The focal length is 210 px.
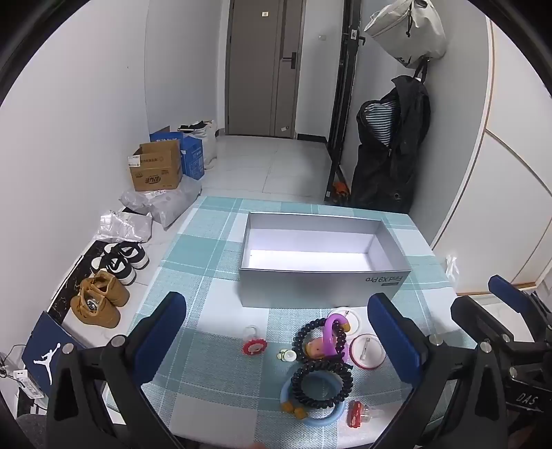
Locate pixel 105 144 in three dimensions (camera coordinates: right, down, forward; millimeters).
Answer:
(-821, -439, 708)

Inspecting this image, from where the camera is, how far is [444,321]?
0.667ft

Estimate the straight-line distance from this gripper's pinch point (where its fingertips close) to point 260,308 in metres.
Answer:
0.107

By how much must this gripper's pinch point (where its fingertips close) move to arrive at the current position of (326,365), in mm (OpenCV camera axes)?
(41, 70, 14)

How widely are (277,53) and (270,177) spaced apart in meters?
1.611

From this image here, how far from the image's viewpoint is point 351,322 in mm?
212

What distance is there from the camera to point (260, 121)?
227.2 centimetres

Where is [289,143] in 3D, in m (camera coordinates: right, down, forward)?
(0.157, -1.034, 2.224)

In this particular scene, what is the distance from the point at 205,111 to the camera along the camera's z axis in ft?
6.013

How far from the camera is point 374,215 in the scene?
0.395m

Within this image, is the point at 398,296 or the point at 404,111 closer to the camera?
the point at 398,296

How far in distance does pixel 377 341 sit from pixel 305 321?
8.5 cm

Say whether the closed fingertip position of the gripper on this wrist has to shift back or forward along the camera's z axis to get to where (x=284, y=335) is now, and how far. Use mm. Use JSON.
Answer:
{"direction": "forward", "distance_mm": 72}

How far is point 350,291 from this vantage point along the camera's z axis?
210 millimetres

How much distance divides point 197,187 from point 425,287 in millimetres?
1198

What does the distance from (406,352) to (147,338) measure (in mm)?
97

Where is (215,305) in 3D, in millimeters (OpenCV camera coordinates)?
(-68, 78, 224)

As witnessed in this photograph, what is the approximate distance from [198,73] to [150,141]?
3.152ft

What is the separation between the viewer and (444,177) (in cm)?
39.2

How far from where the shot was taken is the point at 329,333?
6.36 inches

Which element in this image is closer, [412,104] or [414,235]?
[414,235]

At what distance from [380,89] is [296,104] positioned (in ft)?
5.323

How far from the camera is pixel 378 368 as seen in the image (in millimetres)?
169

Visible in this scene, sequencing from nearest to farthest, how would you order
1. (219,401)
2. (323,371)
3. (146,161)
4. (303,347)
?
(219,401) < (323,371) < (303,347) < (146,161)

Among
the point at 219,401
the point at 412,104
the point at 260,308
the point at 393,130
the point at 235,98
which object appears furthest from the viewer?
the point at 235,98

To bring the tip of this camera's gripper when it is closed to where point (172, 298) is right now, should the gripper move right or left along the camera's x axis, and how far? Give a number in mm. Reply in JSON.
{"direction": "left", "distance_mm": 47}

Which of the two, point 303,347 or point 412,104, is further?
point 412,104
